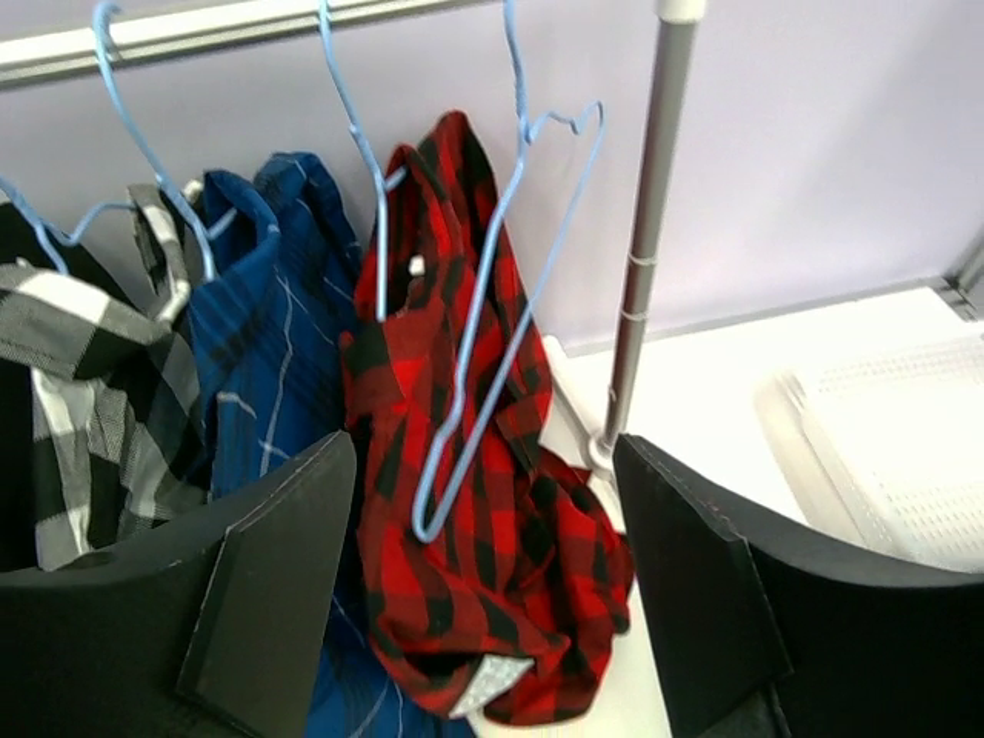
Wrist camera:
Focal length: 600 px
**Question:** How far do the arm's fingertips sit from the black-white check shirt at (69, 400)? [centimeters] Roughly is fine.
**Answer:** Roughly 24 centimeters.

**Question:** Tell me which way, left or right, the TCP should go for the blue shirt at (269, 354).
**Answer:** It's left for the blue shirt at (269, 354).

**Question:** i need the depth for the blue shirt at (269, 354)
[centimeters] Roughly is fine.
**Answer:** Its depth is about 35 centimeters.

